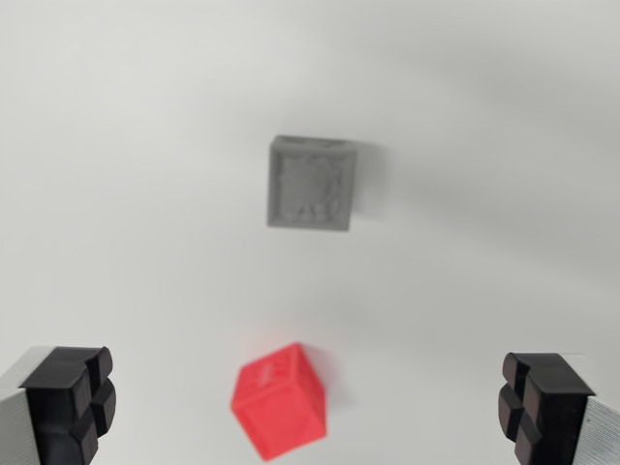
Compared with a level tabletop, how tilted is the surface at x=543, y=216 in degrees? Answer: approximately 0 degrees
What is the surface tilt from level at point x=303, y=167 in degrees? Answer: approximately 5 degrees
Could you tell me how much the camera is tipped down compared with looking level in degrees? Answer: approximately 74 degrees
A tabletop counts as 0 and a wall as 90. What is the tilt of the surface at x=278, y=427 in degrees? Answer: approximately 1 degree
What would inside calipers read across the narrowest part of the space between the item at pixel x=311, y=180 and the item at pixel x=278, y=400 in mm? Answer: approximately 112 millimeters
